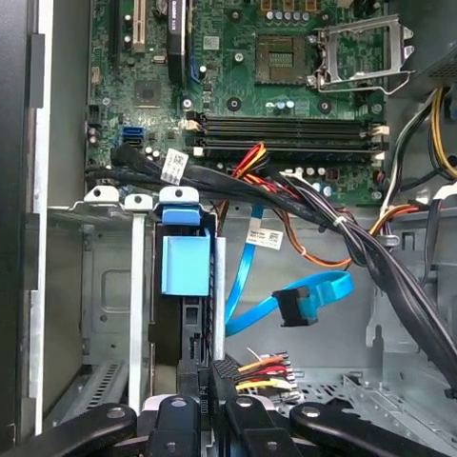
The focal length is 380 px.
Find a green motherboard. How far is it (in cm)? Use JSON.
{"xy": [251, 56], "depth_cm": 31.4}
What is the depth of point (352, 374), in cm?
32.1
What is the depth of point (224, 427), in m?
0.113
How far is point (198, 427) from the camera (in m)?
0.099
